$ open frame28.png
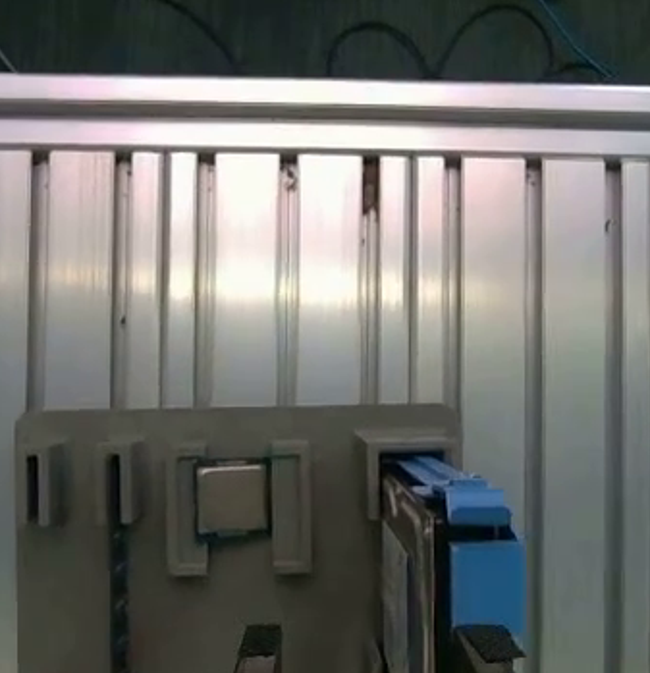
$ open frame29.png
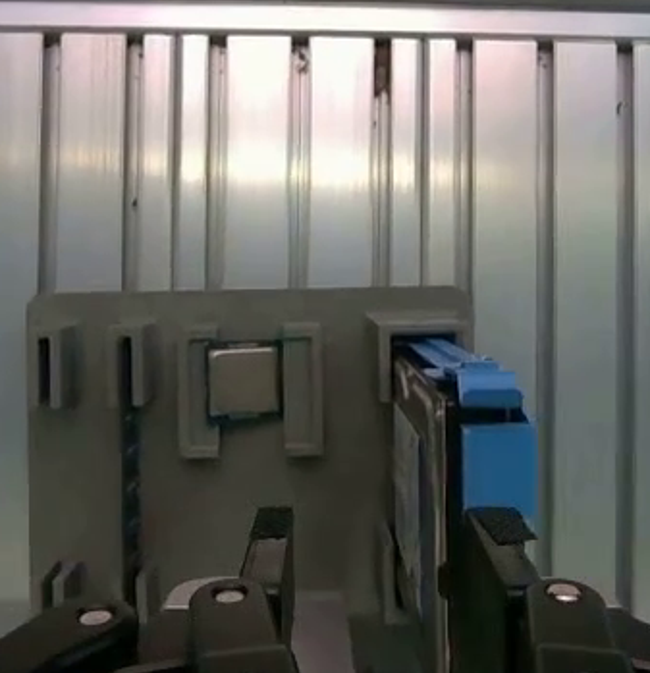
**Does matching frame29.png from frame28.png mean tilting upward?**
No.

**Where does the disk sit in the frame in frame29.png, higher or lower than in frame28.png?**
Higher.

